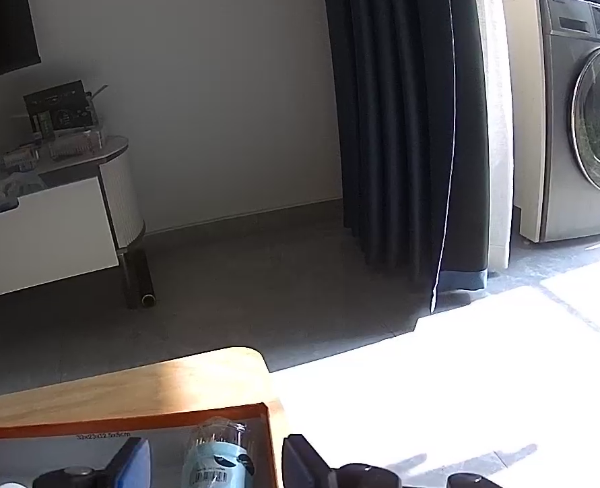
For the point at (419, 348) and the point at (52, 27), whose distance to the camera is larger? Return JSON.
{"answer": "point at (52, 27)"}
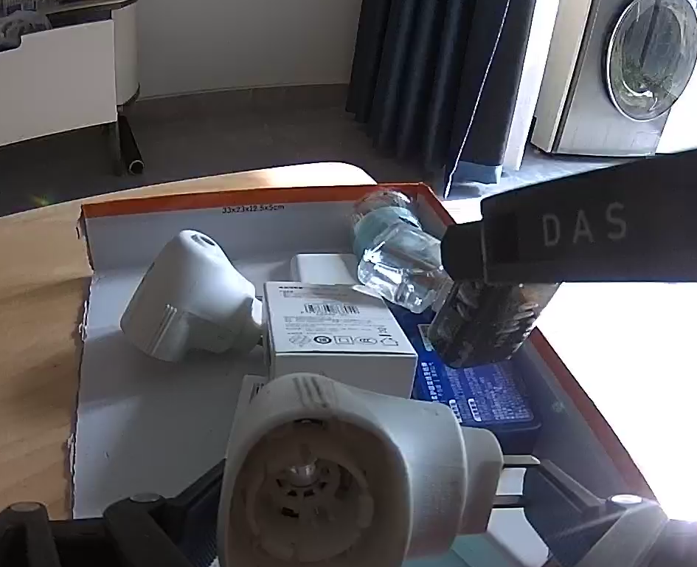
For the point at (280, 235) and the point at (448, 199), whose distance to the camera is larger? Return JSON.
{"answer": "point at (448, 199)"}
